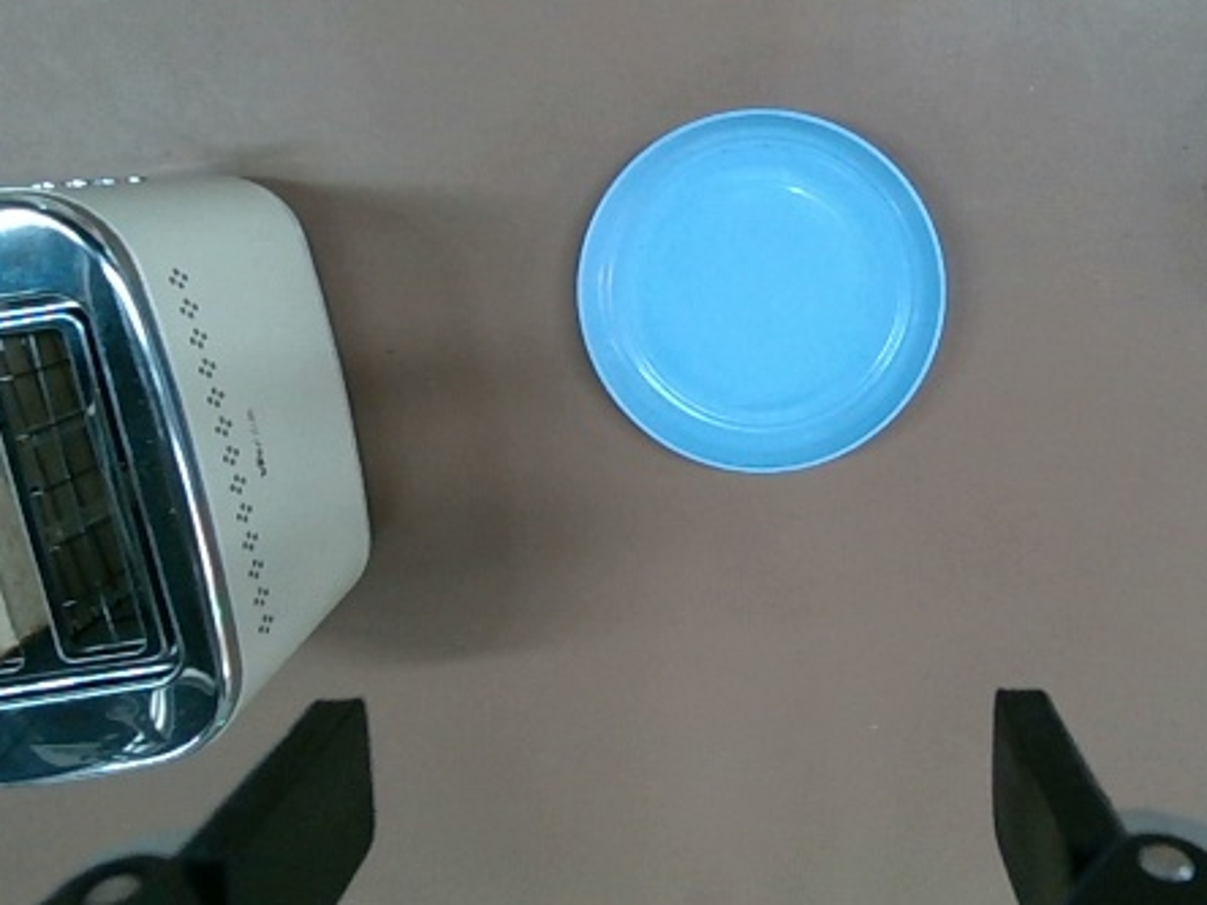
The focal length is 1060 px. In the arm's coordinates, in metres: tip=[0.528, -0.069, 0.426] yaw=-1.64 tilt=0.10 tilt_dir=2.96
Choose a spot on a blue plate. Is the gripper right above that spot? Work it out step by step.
Blue plate: at (762, 278)
Where the gripper would land: (745, 289)
Offset right in the picture ~ 0.010 m
Offset up in the picture ~ 0.006 m
Picture right, in the arm's axes = (cos(yaw), sin(yaw)) = (cos(-1.64), sin(-1.64)) = (-0.069, -0.998)
Picture up, in the arm's axes = (-sin(yaw), cos(yaw)) = (0.998, -0.069)
Move = offset right * picture right + offset up * picture up = 0.010 * (-0.069, -0.998) + 0.006 * (0.998, -0.069) = (0.005, -0.010) m
Goal = tip + move = (0.528, -0.069) + (0.005, -0.010) = (0.533, -0.079) m
Length of the move = sqrt(0.005**2 + (-0.010)**2) = 0.011 m
Lined up (within 0.02 m)? 0.011 < 0.02, so yes
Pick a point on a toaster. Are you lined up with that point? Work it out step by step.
Toaster: at (115, 327)
Where the gripper would land: (745, 289)
Offset right in the picture ~ -0.245 m
Offset up in the picture ~ 0.017 m (as if seen from straight overhead; perspective puts the point's pixel below the landing spot)
Picture right, in the arm's axes = (cos(yaw), sin(yaw)) = (cos(-1.64), sin(-1.64)) = (-0.069, -0.998)
Picture up, in the arm's axes = (-sin(yaw), cos(yaw)) = (0.998, -0.069)
Move = offset right * picture right + offset up * picture up = -0.245 * (-0.069, -0.998) + 0.017 * (0.998, -0.069) = (0.034, 0.243) m
Goal = tip + move = (0.528, -0.069) + (0.034, 0.243) = (0.562, 0.174) m
Length of the move = sqrt(0.034**2 + 0.243**2) = 0.245 m
Lined up (within 0.02 m)? 0.245 >= 0.02, so no
